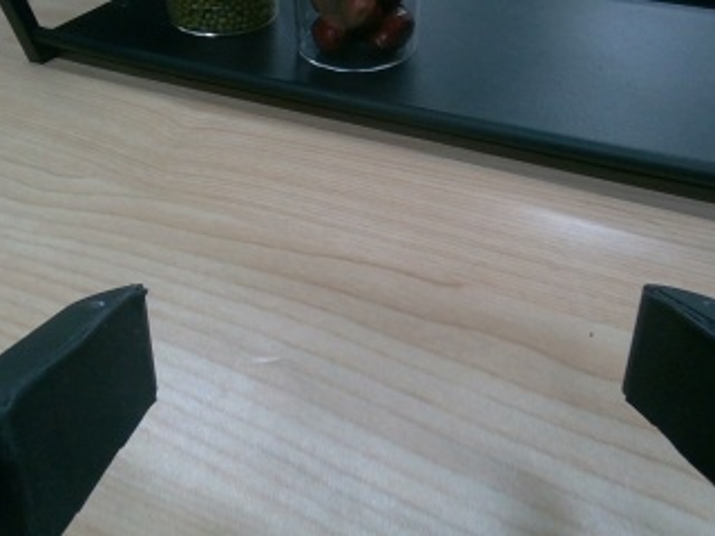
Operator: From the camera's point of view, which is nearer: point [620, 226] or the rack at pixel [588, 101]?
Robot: point [620, 226]
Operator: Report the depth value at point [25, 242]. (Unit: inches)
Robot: 6.7
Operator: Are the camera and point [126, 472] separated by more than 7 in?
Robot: Nope
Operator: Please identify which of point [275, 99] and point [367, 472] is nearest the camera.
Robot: point [367, 472]
